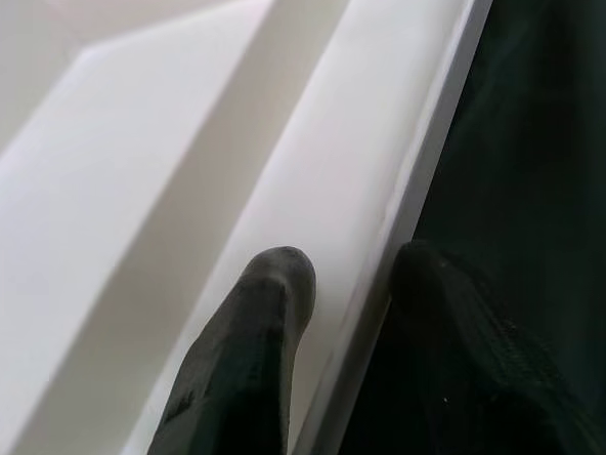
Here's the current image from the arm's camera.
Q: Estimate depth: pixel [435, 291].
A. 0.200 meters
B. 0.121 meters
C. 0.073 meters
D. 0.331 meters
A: C
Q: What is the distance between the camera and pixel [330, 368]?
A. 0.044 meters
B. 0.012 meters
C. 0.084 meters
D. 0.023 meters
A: C
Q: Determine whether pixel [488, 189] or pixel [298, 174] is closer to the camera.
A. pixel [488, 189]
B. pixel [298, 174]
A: A
